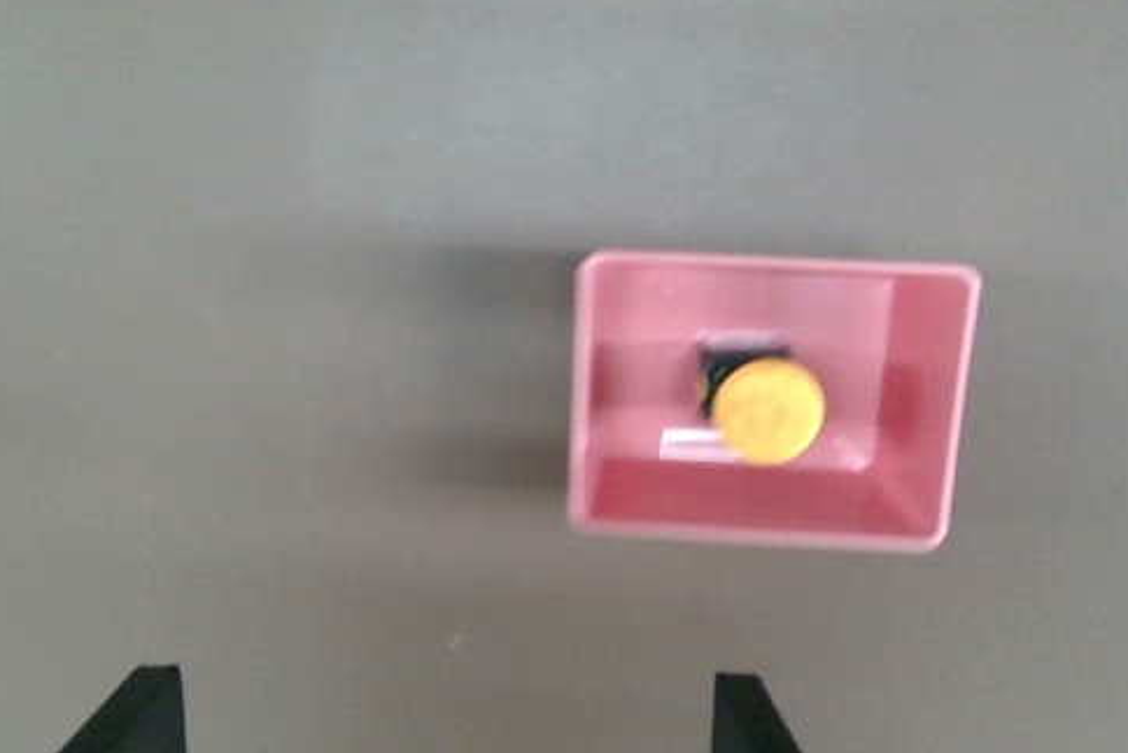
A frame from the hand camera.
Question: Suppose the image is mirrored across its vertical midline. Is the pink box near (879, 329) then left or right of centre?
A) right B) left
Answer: B)

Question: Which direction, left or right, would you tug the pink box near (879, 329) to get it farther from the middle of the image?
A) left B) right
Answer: B)

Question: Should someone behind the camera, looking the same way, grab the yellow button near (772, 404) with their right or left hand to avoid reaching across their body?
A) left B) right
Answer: B)

